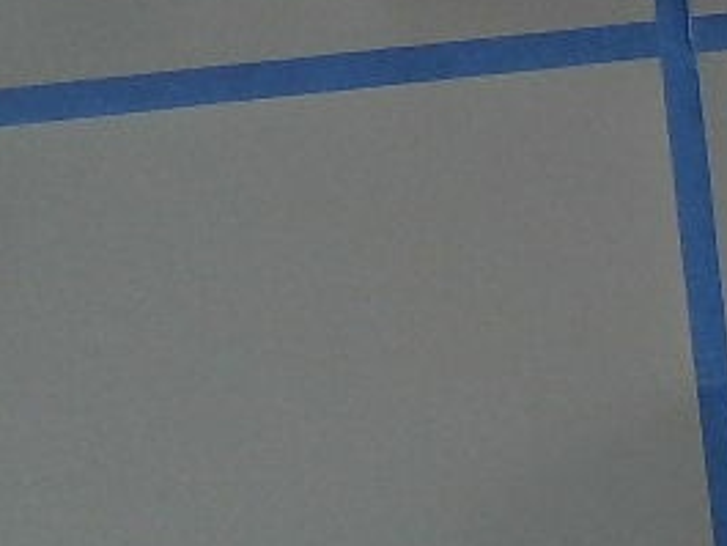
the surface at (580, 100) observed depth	32.8 centimetres
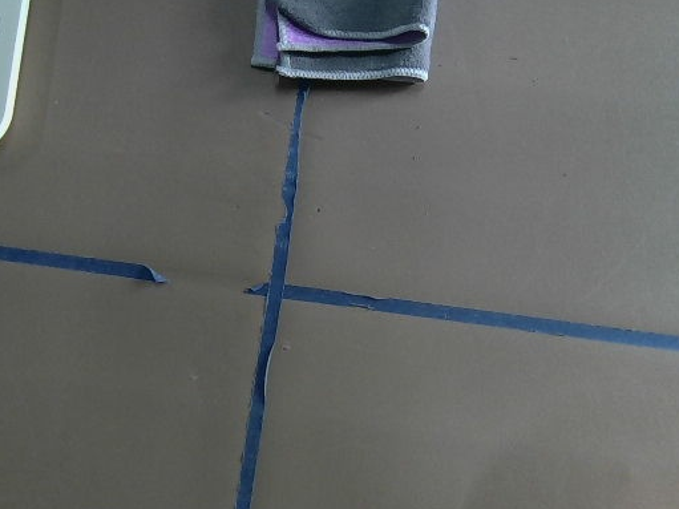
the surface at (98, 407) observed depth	41.0 centimetres
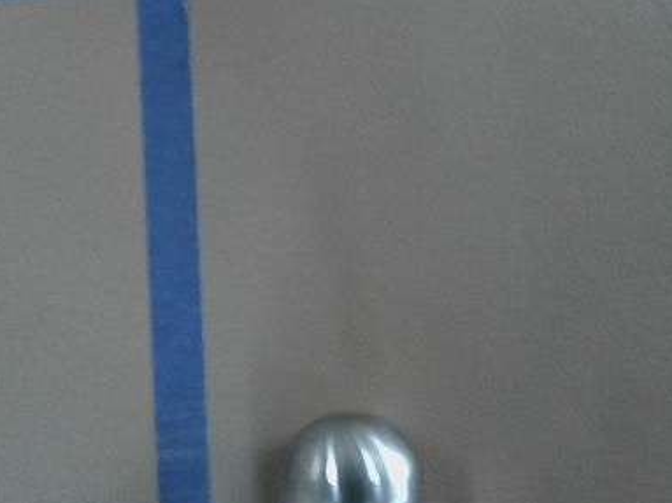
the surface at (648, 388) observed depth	17.3 centimetres
